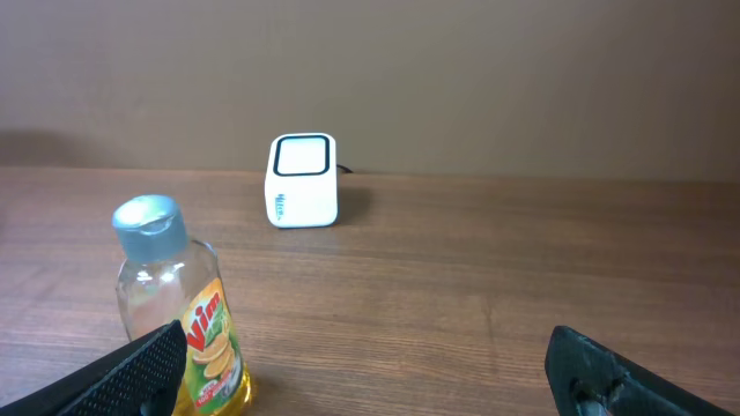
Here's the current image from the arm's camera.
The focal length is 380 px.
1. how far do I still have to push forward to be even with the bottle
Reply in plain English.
Looks like 8.9 centimeters.
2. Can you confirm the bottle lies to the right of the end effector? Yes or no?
No.
